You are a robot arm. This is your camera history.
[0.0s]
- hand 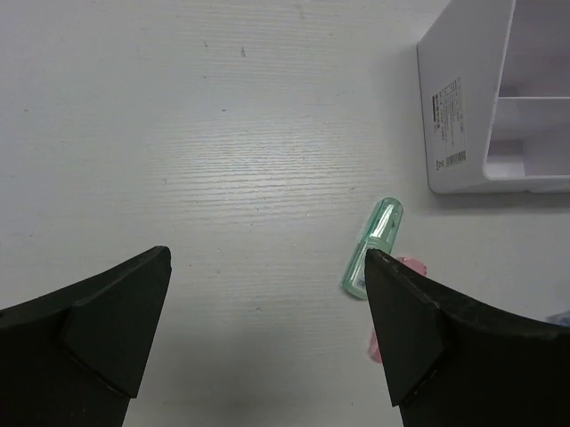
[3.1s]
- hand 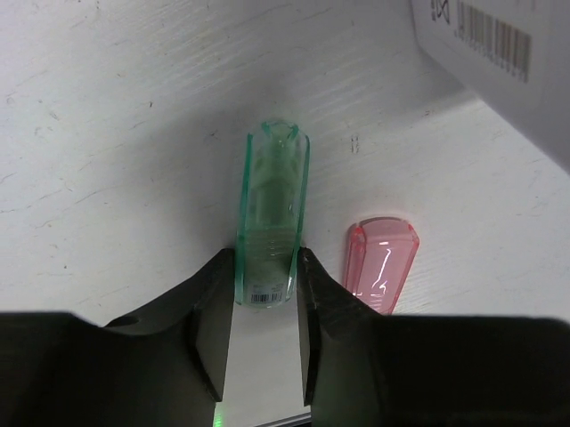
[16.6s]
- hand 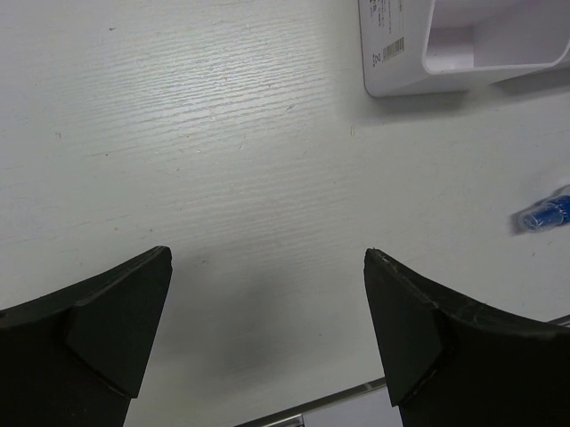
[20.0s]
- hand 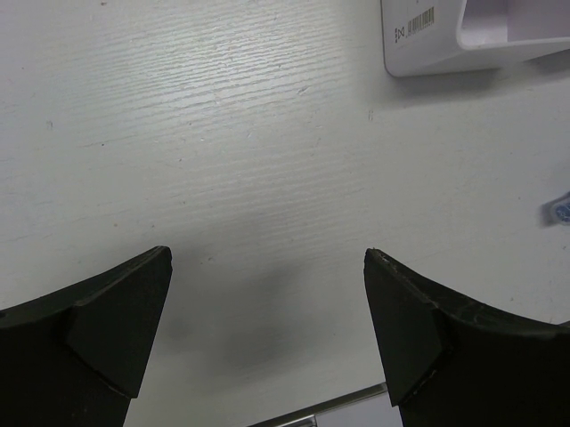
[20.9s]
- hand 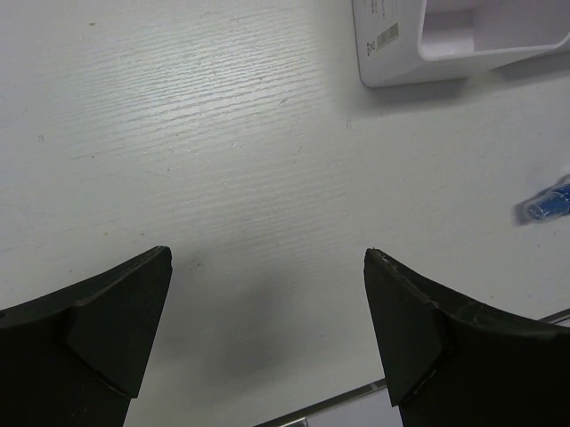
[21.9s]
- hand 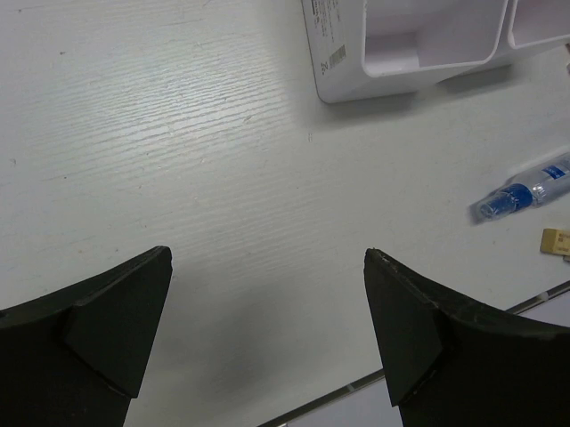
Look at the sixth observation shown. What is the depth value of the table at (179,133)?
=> Roughly 24.0 cm.
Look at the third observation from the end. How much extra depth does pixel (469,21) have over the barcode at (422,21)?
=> Roughly 5.2 cm.
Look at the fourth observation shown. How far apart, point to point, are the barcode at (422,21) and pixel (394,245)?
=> Roughly 14.3 cm.
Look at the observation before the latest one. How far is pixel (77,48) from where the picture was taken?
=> Roughly 20.7 cm.
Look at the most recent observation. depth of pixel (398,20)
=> Roughly 24.9 cm.
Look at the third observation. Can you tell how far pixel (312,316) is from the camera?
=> Roughly 26.9 cm.
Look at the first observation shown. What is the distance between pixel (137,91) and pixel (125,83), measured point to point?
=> Roughly 1.2 cm.
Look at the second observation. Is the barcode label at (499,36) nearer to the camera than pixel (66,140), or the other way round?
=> The barcode label at (499,36).
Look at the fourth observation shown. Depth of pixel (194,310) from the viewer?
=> Roughly 23.6 cm.
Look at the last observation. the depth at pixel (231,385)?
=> Roughly 26.3 cm.
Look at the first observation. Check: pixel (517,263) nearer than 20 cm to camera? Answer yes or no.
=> No.
